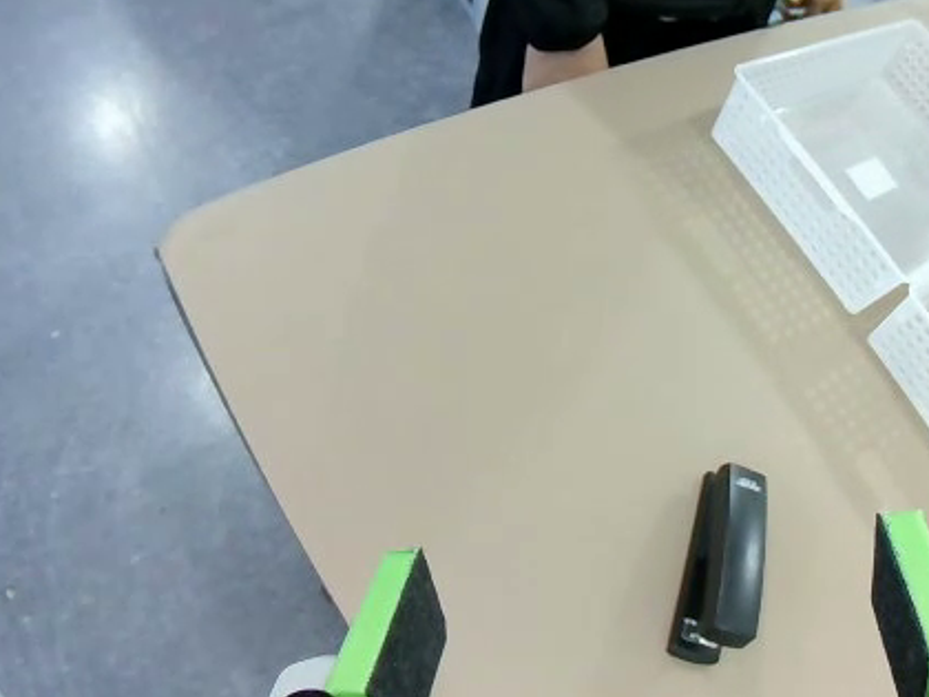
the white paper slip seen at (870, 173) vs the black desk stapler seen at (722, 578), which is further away The white paper slip.
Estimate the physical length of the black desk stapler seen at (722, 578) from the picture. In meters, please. Approx. 0.120 m.
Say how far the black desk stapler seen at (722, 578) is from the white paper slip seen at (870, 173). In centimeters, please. Approx. 43.4 cm.
